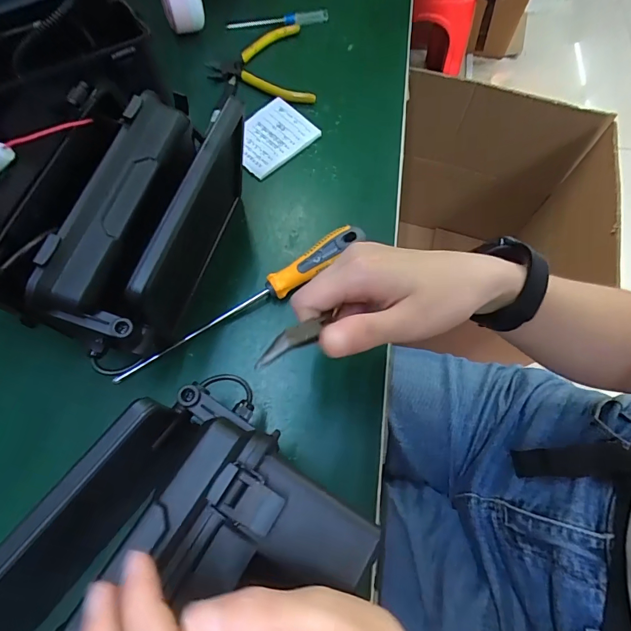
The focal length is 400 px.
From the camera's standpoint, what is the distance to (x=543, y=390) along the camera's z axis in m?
0.436

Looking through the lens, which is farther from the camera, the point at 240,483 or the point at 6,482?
the point at 6,482

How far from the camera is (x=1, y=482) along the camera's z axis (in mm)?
310

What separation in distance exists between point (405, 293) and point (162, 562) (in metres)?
0.184

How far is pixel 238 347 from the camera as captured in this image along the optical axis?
1.107 ft

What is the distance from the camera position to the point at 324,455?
31.0cm

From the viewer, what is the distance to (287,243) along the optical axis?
0.384 meters

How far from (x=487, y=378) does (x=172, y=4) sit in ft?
1.792

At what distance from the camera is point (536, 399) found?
1.418 ft

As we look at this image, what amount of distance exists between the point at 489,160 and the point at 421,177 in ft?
0.509

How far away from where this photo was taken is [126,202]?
0.866 ft

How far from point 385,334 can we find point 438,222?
0.977 m

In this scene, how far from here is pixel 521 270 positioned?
0.265m

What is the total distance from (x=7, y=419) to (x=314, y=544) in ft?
0.903

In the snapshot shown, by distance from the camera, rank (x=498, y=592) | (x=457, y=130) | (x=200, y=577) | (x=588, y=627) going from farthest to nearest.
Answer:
(x=457, y=130), (x=498, y=592), (x=588, y=627), (x=200, y=577)

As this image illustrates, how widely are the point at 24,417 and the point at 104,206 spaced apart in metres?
0.195

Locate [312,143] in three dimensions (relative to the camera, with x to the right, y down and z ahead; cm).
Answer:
(-0.3, -17.9, 41.5)

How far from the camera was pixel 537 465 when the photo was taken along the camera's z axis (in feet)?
1.202

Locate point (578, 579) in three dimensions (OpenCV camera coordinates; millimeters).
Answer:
(205, 206, 312)

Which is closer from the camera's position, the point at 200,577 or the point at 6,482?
the point at 200,577

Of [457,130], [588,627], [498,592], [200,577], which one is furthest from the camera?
[457,130]

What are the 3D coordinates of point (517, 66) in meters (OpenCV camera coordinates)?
(0.686, -0.847, 1.360)

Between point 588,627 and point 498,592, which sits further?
point 498,592
